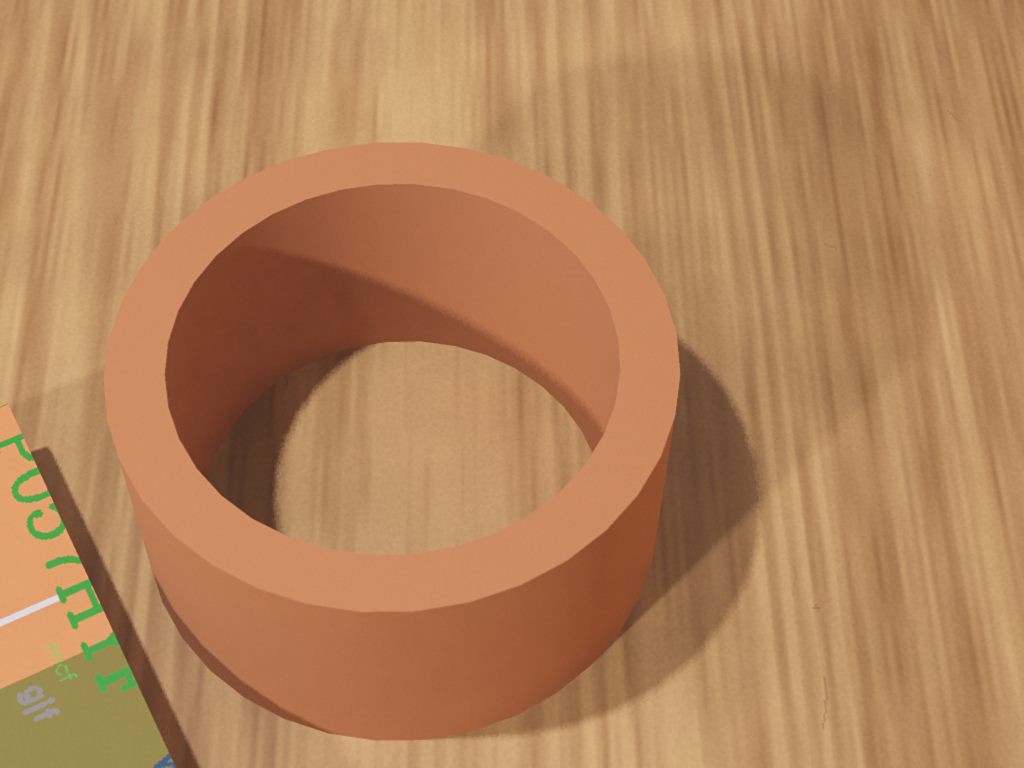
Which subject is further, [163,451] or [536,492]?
[536,492]

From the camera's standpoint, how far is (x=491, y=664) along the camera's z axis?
303mm

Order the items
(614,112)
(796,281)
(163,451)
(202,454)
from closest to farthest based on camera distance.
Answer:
(163,451) < (202,454) < (796,281) < (614,112)

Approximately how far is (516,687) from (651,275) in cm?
7.4

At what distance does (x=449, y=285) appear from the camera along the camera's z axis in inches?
13.91

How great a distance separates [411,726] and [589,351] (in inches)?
2.93

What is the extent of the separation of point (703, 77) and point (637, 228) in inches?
1.84

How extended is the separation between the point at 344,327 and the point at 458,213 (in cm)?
4.1

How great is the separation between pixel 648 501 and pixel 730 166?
11.6 cm

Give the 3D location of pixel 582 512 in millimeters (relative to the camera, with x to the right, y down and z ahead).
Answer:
(11, 20, 292)

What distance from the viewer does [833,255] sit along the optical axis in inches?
15.12

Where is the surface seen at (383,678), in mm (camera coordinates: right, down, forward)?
(-21, 48, 301)

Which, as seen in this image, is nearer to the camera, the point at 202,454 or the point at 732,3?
the point at 202,454

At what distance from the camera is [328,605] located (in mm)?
282

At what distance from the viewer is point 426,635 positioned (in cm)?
28.9

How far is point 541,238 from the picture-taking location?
328mm

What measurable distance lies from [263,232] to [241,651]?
74 mm

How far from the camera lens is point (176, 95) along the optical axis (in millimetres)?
407

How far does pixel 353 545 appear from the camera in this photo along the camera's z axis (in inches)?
13.50

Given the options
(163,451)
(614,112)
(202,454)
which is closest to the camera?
(163,451)

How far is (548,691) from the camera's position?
32.4cm

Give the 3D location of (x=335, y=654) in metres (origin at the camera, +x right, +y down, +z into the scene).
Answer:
(-0.028, 0.043, 0.295)
